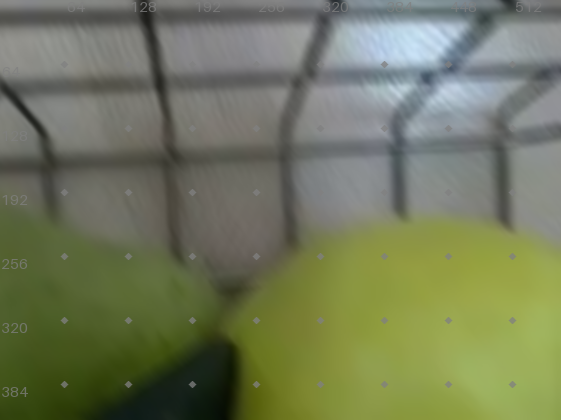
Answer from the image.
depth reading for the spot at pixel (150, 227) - 163 millimeters
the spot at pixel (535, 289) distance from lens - 87 millimeters
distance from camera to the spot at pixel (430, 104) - 173 millimeters
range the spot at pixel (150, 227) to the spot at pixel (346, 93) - 55 millimeters
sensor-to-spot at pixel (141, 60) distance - 164 millimeters
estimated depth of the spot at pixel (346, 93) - 170 millimeters
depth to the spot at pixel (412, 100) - 170 millimeters
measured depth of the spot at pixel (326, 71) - 163 millimeters
